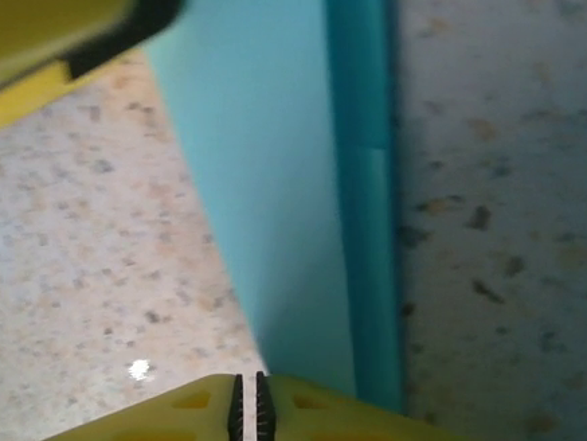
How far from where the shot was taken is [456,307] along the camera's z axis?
7.5 cm

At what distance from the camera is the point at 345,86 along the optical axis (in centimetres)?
7.0

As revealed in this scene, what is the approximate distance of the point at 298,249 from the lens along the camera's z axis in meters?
0.084

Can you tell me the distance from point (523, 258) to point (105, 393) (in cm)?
12.7

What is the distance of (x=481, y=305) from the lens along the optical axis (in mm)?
73

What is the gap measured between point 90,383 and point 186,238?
0.258ft

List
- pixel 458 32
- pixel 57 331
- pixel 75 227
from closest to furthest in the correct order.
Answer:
1. pixel 458 32
2. pixel 75 227
3. pixel 57 331

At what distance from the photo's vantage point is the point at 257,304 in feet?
0.311

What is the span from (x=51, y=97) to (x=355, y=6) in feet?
0.177

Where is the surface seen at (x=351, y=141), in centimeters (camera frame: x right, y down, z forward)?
(0.8, -1.1, 7.3)

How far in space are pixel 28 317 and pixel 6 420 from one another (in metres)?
0.087

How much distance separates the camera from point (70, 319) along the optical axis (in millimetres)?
149

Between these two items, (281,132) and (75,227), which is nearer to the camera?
(281,132)

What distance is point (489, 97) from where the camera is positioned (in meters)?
0.063

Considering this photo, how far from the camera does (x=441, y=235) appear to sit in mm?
73

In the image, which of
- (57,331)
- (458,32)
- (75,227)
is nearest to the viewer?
(458,32)

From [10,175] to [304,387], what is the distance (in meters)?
0.108

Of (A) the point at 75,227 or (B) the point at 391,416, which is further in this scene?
(A) the point at 75,227

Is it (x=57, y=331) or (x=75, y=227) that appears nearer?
(x=75, y=227)

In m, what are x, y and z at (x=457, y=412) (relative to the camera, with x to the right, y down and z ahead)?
(0.024, 0.028, 0.081)

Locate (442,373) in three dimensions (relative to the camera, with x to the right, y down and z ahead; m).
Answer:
(0.022, 0.022, 0.080)

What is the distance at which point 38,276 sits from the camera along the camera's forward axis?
0.501 ft
